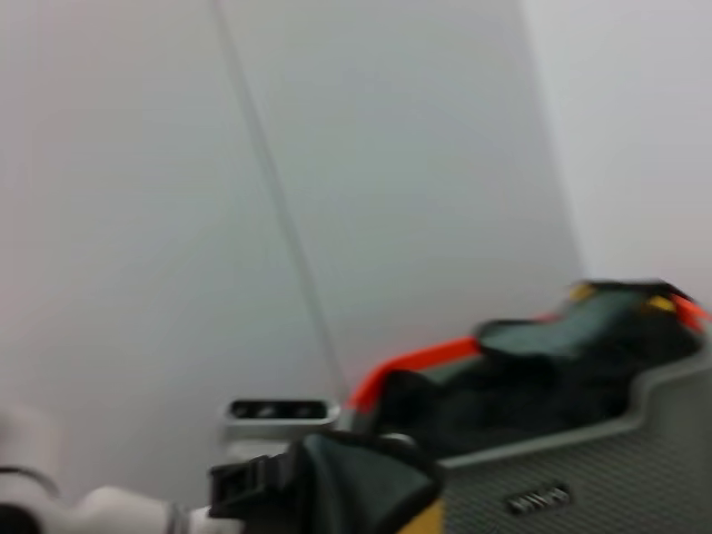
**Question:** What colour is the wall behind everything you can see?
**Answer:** Pale grey

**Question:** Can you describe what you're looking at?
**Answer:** I see a blurry, tilted view of a grey textured basket holding dark cloth items with red and yellow parts, next to white and black robot equipment in front of a pale wall.

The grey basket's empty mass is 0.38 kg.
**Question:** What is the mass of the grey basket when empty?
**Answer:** 0.38 kg

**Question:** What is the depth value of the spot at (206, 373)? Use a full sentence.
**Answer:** From the lens, the spot at (206, 373) is about 83.6 centimetres away.

